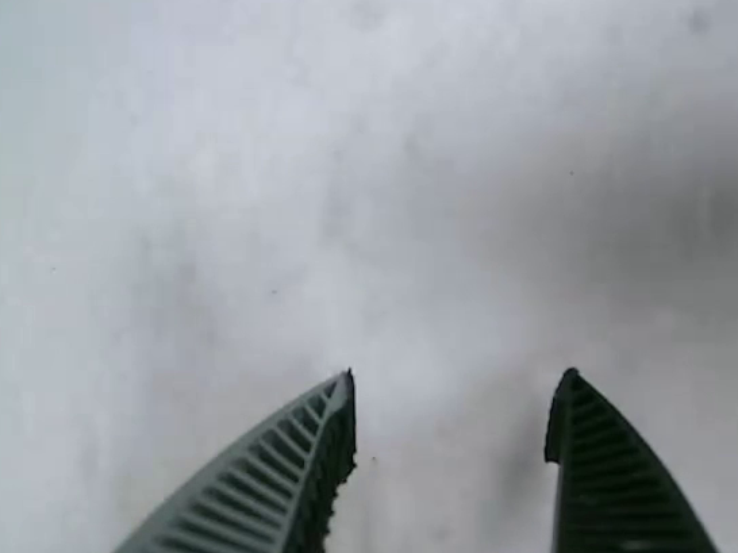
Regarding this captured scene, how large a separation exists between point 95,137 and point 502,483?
170mm

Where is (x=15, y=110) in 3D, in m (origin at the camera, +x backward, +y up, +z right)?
(-0.227, 0.060, -0.128)

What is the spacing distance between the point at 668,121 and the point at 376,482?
0.348ft

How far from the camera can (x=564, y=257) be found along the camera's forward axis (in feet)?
0.444

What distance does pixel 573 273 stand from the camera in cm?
13.7

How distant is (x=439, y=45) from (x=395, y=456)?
0.107 metres

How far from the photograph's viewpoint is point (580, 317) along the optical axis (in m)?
0.134

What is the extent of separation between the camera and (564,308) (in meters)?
0.136

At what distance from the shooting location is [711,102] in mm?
132

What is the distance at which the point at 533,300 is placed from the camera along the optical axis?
0.456 feet

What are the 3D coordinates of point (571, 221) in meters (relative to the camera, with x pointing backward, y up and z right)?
(-0.136, 0.012, 0.045)

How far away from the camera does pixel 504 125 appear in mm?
149

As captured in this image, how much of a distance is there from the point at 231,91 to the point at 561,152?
103mm

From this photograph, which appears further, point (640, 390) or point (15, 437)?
point (15, 437)

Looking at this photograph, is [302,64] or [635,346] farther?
[302,64]

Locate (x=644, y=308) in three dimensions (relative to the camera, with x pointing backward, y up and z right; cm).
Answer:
(-12.9, -0.7, 5.9)

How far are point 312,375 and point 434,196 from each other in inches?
2.17

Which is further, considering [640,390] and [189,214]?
[189,214]

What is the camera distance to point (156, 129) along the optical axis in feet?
0.654

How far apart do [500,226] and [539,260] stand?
0.013m

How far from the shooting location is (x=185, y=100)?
197mm
